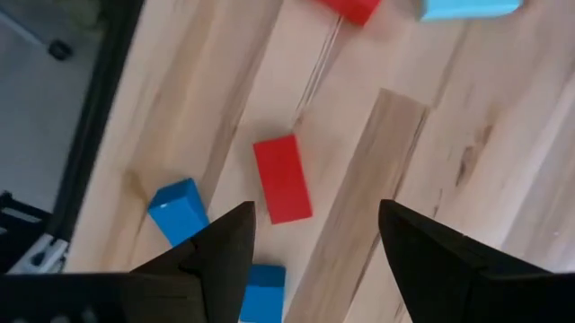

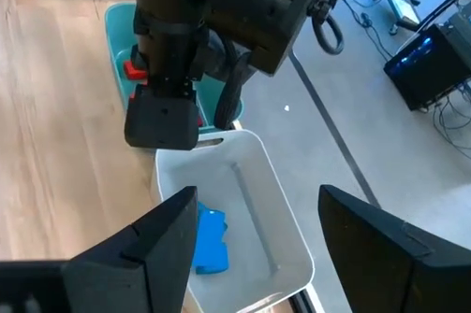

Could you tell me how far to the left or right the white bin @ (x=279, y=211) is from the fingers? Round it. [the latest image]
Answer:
I'd say 2 inches right.
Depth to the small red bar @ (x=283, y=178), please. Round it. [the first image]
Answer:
It's roughly 8 inches from the lens.
